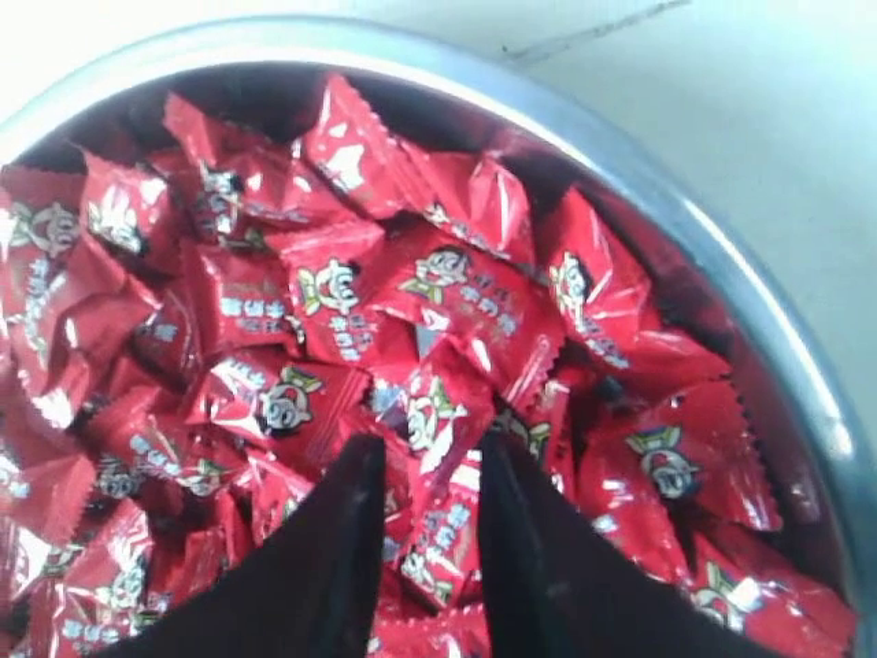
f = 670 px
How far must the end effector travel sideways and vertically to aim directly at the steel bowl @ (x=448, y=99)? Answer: Right 0.3 centimeters, then up 6.3 centimeters
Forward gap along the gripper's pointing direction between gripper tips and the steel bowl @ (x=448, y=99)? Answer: Roughly 2.4 centimeters
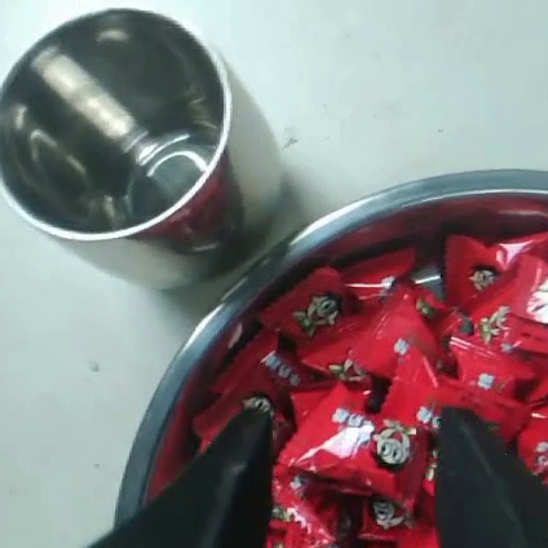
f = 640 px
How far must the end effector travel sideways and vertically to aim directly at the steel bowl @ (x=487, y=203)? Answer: Right 4.3 centimeters, then up 2.5 centimeters
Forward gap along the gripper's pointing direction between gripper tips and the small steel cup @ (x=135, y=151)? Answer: Roughly 12.8 centimeters
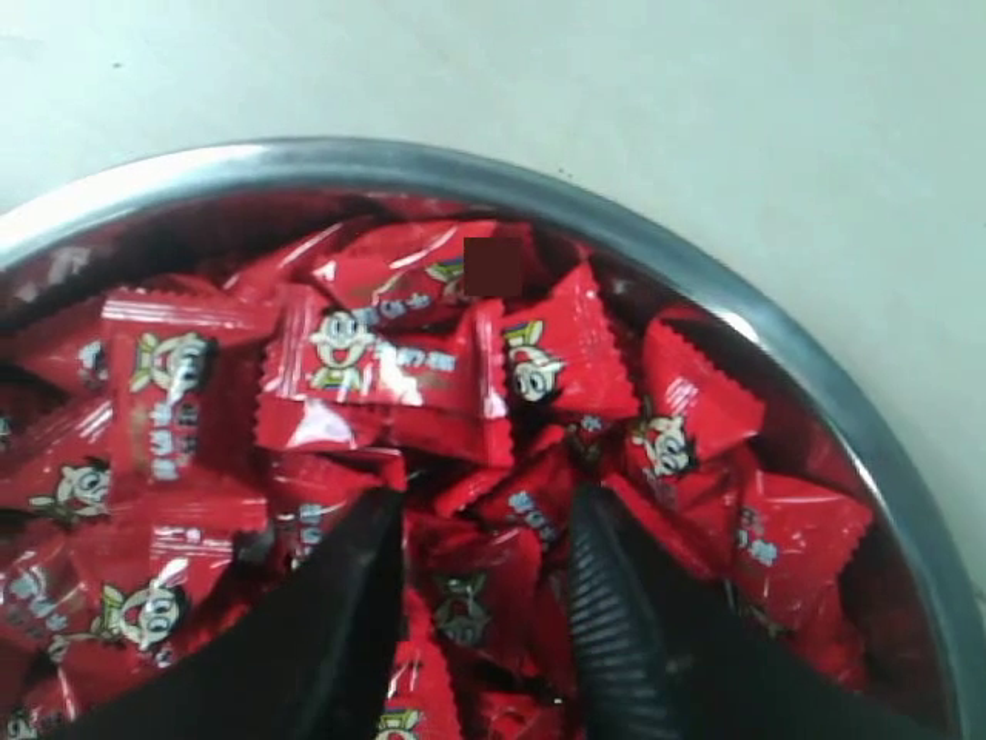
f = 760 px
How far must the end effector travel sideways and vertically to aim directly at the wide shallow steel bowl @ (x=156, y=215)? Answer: Left 5.6 centimeters, then up 4.6 centimeters
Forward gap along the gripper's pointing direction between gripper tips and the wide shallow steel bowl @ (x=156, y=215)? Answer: Roughly 2.9 centimeters
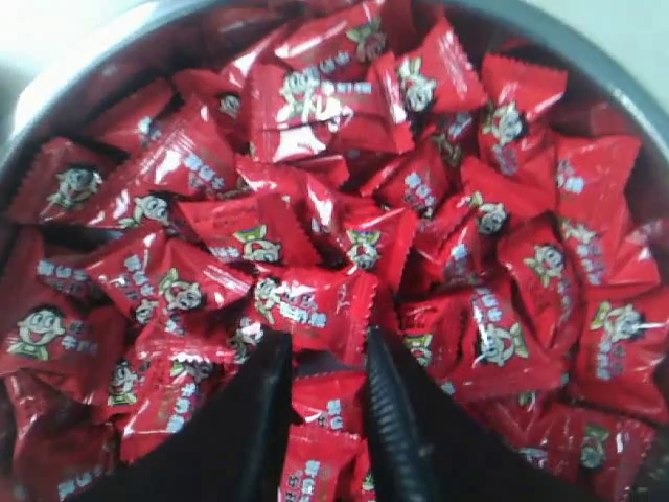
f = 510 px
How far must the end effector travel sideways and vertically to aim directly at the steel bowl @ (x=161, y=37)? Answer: Left 4.7 centimeters, then up 7.1 centimeters
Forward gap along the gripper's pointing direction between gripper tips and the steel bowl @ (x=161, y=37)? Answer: Roughly 5.5 centimeters
